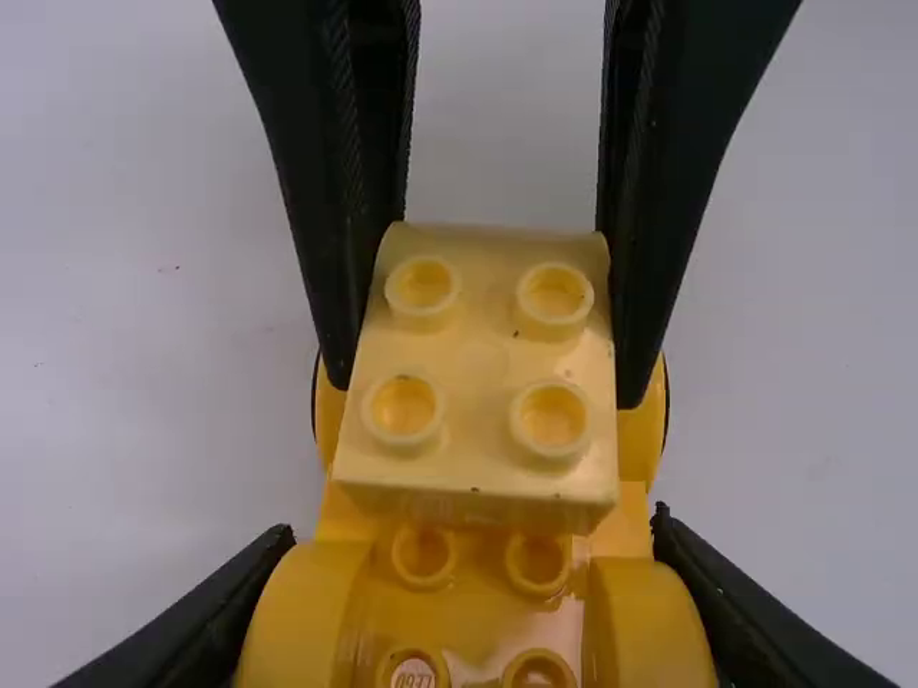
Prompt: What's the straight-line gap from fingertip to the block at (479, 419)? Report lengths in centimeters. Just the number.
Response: 3.6

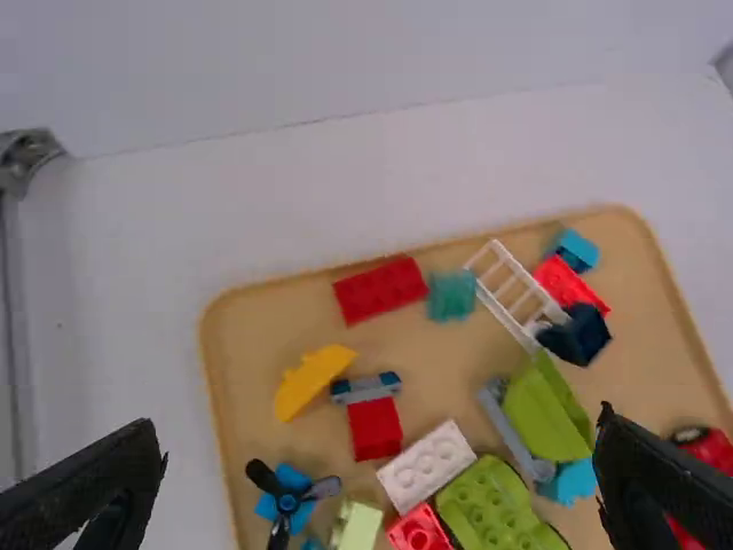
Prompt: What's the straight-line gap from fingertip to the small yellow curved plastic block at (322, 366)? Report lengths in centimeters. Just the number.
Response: 20.1

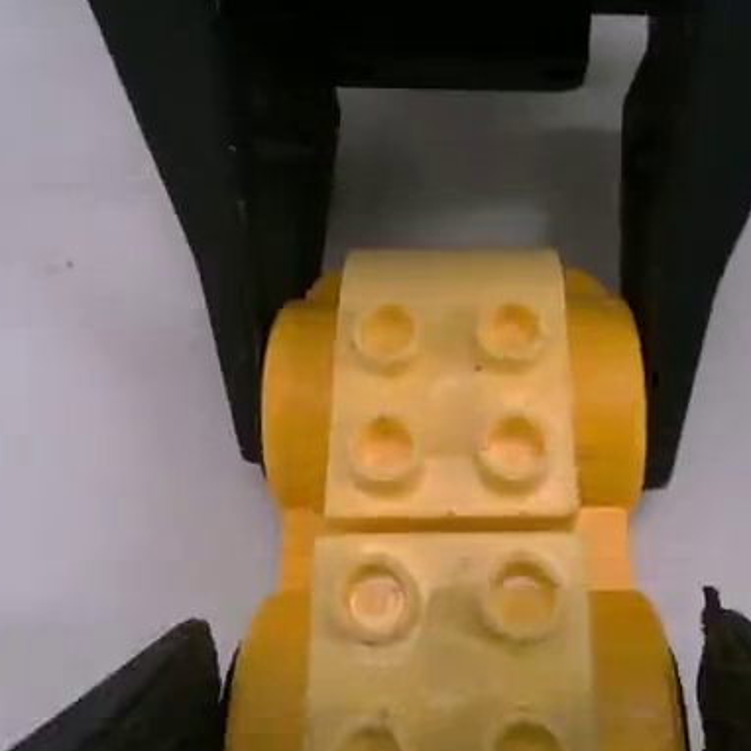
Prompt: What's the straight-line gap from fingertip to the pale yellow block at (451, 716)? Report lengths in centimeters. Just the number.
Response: 1.1

